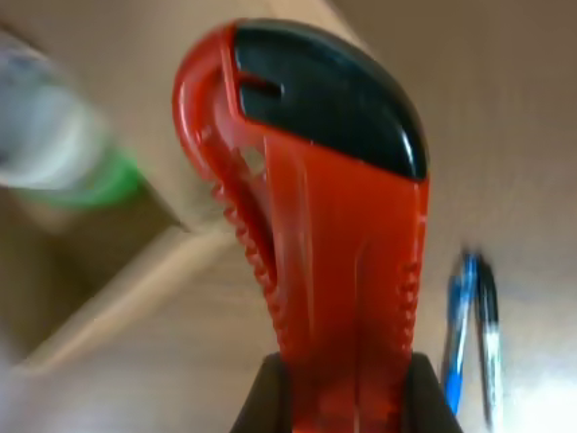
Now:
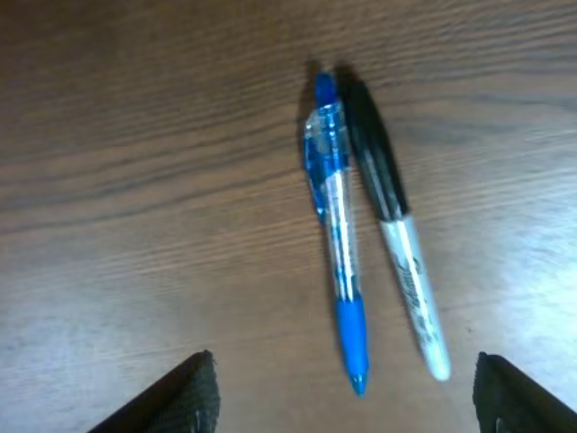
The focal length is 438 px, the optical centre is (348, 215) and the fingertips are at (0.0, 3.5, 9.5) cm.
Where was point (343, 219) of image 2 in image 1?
[464, 328]
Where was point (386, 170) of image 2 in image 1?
[493, 306]
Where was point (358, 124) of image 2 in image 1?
[483, 280]
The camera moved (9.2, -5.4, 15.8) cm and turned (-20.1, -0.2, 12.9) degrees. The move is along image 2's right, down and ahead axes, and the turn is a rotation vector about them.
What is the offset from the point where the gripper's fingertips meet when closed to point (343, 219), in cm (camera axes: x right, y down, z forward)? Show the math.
Match in image 1: (464, 328)
Lens distortion: small
Without the rotation = (464, 328) rotated by (20.1, 0.2, -12.9) degrees = (468, 145)
Parallax in x = 468 - 343 = 125 px
Pixels from centre = 468 - 348 = 120 px
Depth = (focal length * move right - pixels from centre * move ahead) / parallax = (438 * 9.2 - 120 * 15.8) / 125 = (4029.6 - 1896) / 125 = 2133.6 / 125 = 17.1 cm
Right of the camera = (x - centre x) * depth / focal length = (343 - 348) * 17.1 / 438 = -0.2 cm
Down from the camera = (y - centre y) * depth / focal length = (219 - 215) * 17.1 / 438 = 0.2 cm
From the fingertips = (right, down, depth) - fingertips = (-0.2, 0.2, 17.1) - (0.0, 3.5, 9.5) = (-0.2, -3.3, 7.6) cm
Between the fingers? no
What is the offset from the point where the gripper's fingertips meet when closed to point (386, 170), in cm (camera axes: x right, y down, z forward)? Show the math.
Match in image 1: (493, 306)
Lens distortion: small
Without the rotation = (493, 306) rotated by (20.1, 0.2, -12.9) degrees = (494, 117)
Parallax in x = 494 - 386 = 108 px
Pixels from centre = 494 - 348 = 146 px
Depth = (focal length * move right - pixels from centre * move ahead) / parallax = (438 * 9.2 - 146 * 15.8) / 108 = (4029.6 - 2306.8) / 108 = 1722.8 / 108 = 16.0 cm
Right of the camera = (x - centre x) * depth / focal length = (386 - 348) * 16.0 / 438 = 1.4 cm
Down from the camera = (y - centre y) * depth / focal length = (170 - 215) * 16.0 / 438 = -1.6 cm
From the fingertips = (right, down, depth) - fingertips = (1.4, -1.6, 16.0) - (0.0, 3.5, 9.5) = (1.4, -5.1, 6.5) cm
Between the fingers? no
